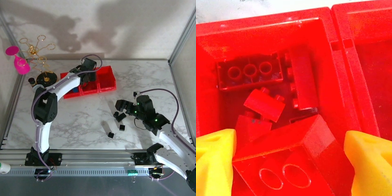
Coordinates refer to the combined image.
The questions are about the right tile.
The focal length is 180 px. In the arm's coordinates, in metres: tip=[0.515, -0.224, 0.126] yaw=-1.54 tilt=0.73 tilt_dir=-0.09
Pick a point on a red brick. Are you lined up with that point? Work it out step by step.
Red brick: at (281, 168)
Spot straight below the gripper: (291, 139)
Gap right in the image ≈ -0.004 m
Gap up in the image ≈ -0.013 m
Image right, in the arm's axes = (cos(yaw), sin(yaw)) = (cos(-1.54), sin(-1.54)) = (0.031, -1.000)
Image up, in the arm's axes = (-sin(yaw), cos(yaw)) = (1.000, 0.031)
Move = gap right × image right + gap up × image up = -0.004 × (0.031, -1.000) + (-0.013) × (1.000, 0.031) = (-0.013, 0.004) m
New position = tip + move = (0.515, -0.224) + (-0.013, 0.004) = (0.502, -0.220) m
Length of the move = √((-0.013)² + 0.004²) = 0.014 m
Lined up (within 0.02 m)? 0.014 < 0.02, so yes
